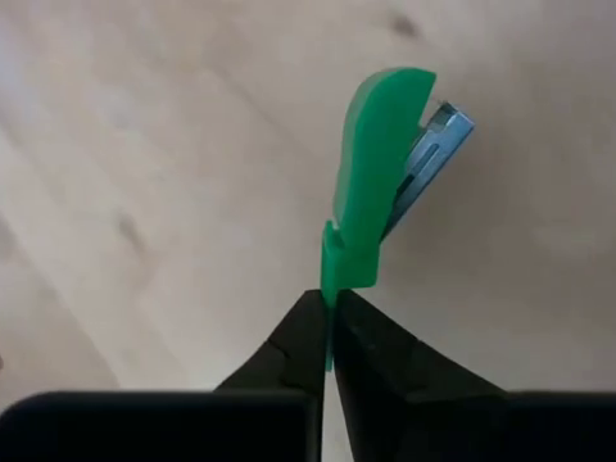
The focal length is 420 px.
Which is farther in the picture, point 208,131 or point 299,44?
point 208,131

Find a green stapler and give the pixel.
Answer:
(385, 154)

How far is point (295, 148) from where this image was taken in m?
0.129

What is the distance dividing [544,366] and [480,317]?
0.019 meters

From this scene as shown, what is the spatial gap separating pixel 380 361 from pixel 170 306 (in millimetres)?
126

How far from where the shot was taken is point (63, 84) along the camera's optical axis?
17.1 centimetres

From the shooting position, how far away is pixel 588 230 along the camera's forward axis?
3.93 inches

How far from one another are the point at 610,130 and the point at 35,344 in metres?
0.280

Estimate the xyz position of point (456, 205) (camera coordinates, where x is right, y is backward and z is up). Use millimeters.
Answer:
(39, -112, 7)

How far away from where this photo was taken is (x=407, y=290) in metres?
0.123

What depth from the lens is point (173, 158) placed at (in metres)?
0.152

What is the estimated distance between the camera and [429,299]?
0.121 m

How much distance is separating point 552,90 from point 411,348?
0.226 feet

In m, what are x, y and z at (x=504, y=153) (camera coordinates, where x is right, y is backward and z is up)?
(0.048, -0.104, 0.019)

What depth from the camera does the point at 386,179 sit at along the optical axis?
0.301ft

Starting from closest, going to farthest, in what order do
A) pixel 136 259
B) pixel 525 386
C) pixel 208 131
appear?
1. pixel 525 386
2. pixel 208 131
3. pixel 136 259

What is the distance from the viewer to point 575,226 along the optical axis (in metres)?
0.101

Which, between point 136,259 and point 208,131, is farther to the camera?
point 136,259
